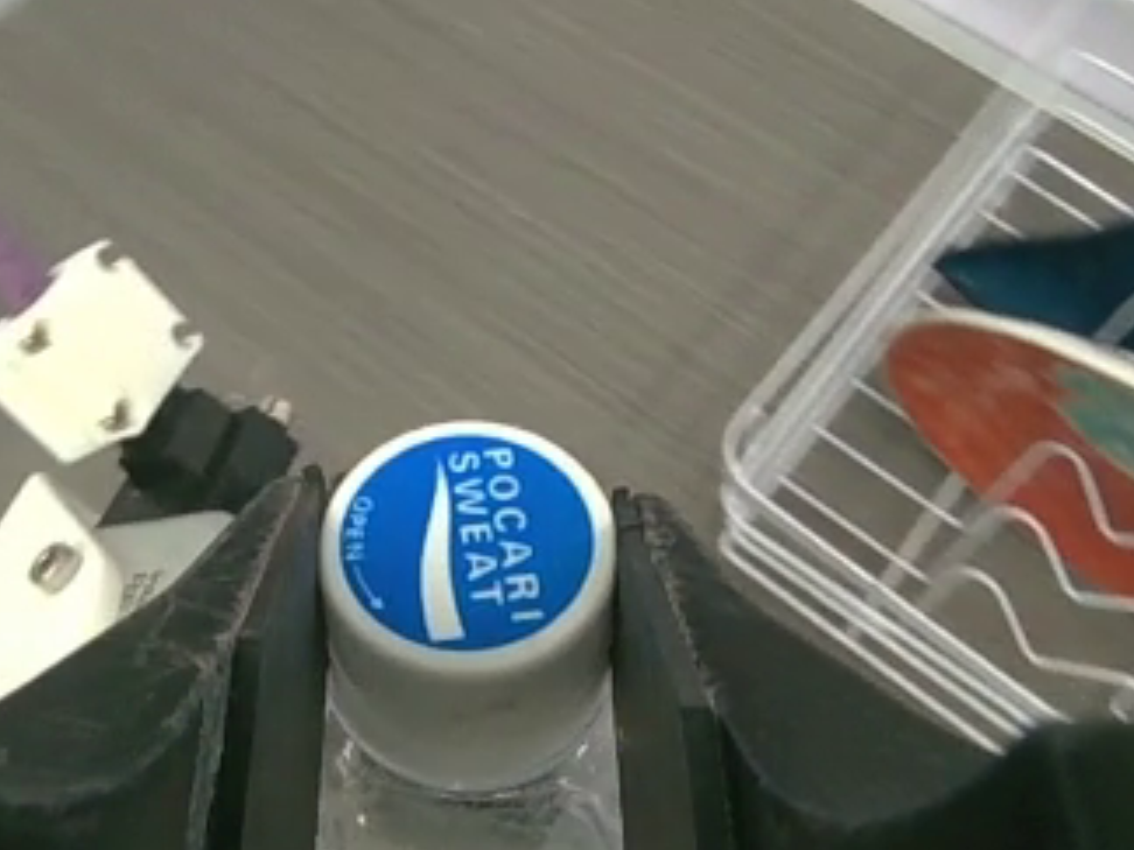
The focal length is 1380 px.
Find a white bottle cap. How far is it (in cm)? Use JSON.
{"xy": [470, 533], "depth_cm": 13.3}
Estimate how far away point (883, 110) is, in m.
0.706
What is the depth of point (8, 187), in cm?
65.9
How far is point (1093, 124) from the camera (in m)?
0.689
